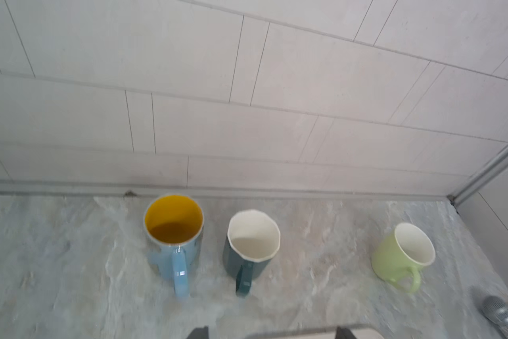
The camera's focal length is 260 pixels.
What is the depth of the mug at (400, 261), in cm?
49.0
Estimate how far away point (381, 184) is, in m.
0.717
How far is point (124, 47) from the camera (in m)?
0.362
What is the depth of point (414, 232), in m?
0.519
